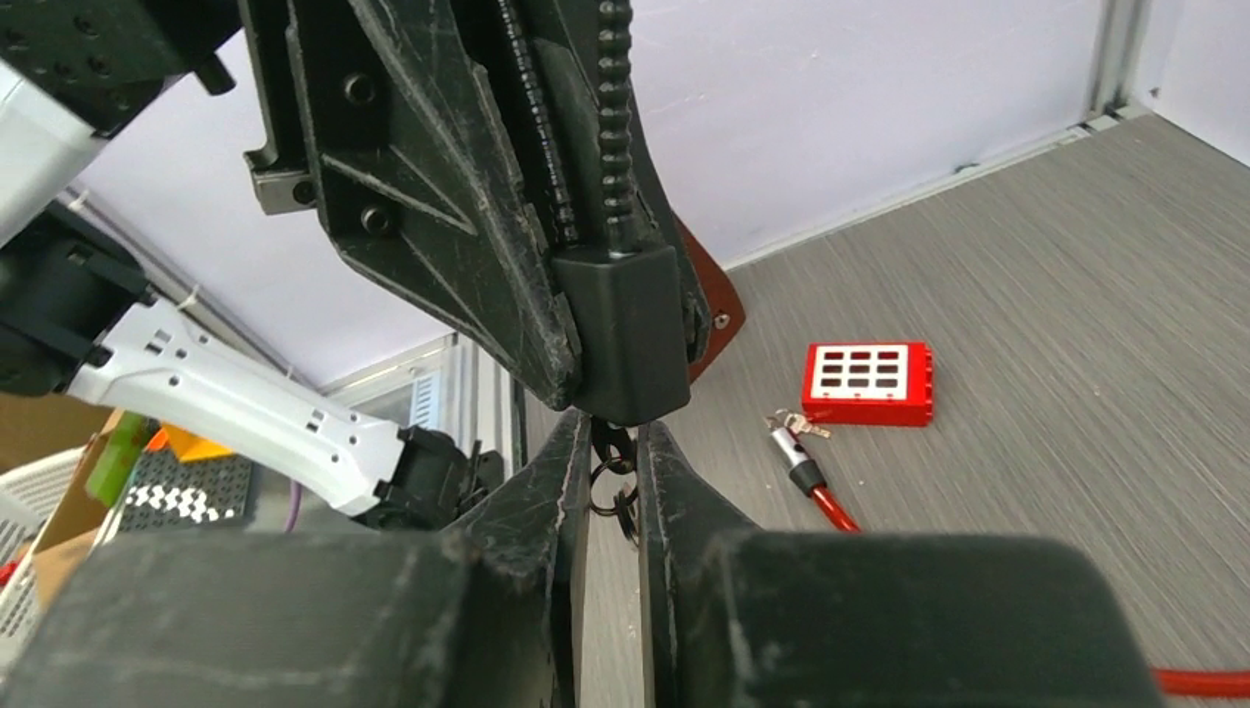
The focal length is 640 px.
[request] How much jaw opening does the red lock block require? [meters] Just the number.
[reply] 0.068
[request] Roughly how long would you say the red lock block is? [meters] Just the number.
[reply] 0.097
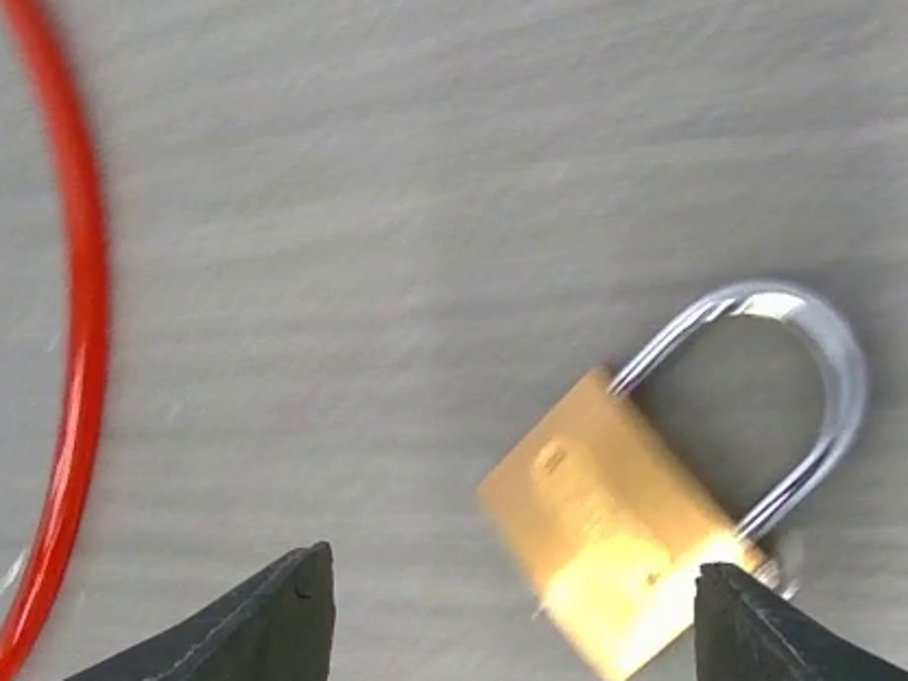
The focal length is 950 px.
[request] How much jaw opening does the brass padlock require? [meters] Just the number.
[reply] 0.066
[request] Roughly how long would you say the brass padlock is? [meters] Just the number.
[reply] 0.101
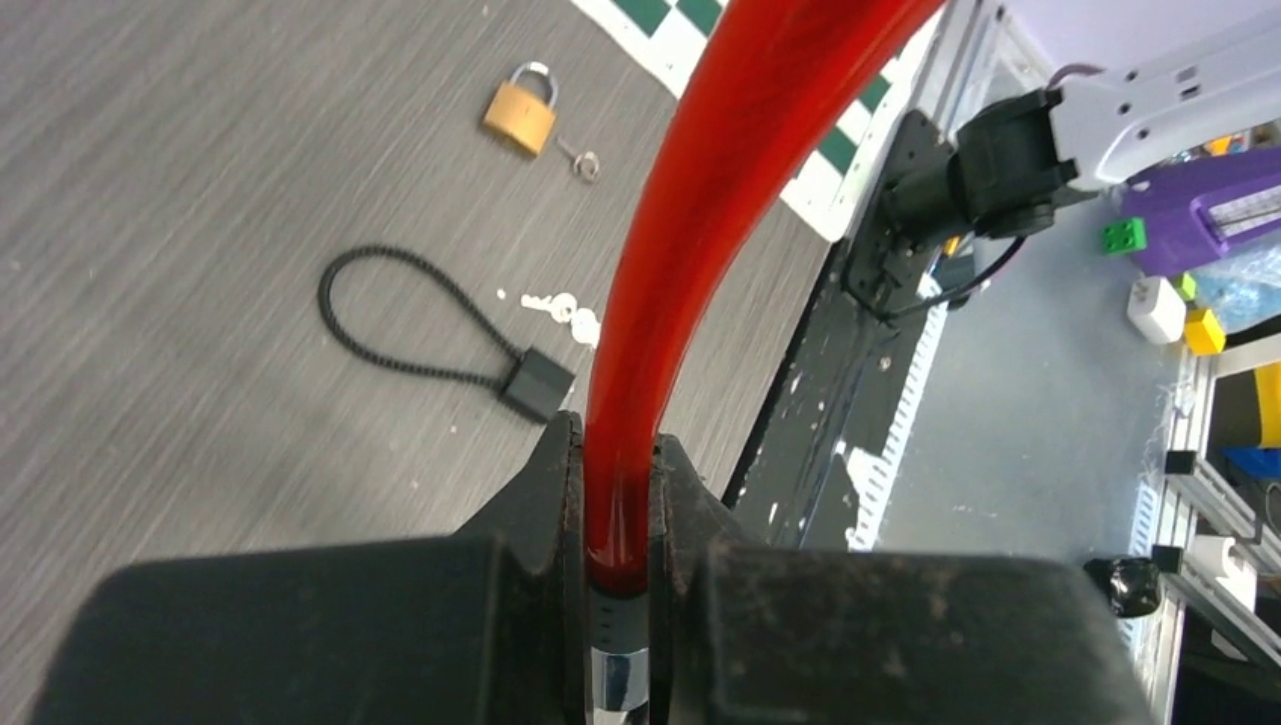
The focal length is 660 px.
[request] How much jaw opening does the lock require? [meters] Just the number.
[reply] 0.037
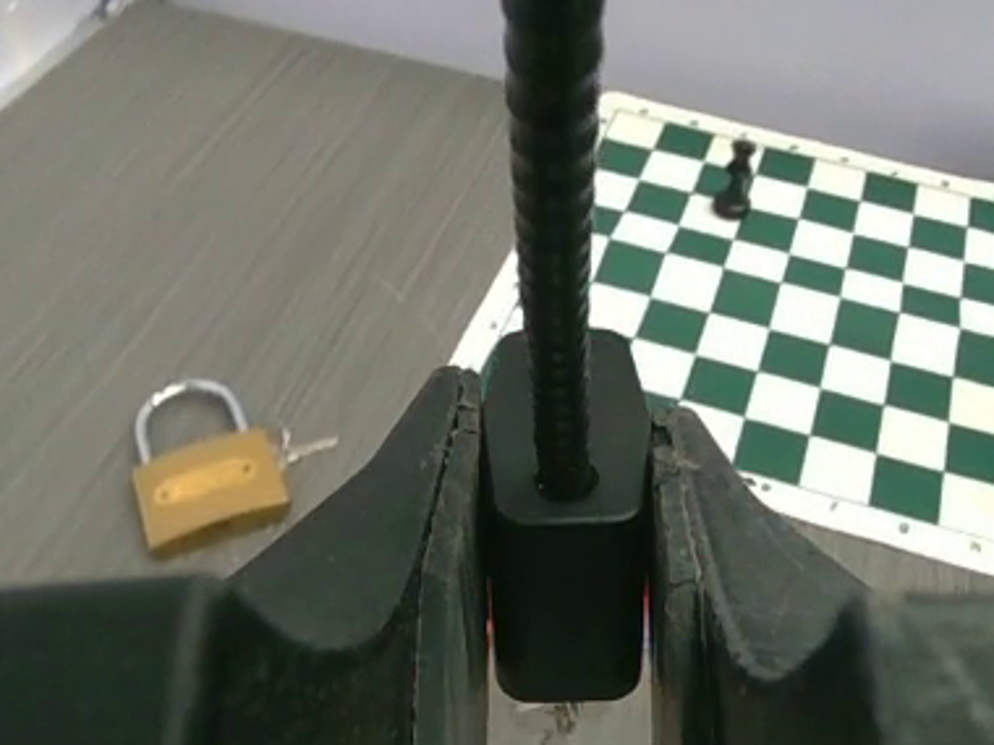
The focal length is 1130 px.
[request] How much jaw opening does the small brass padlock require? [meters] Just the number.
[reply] 0.068
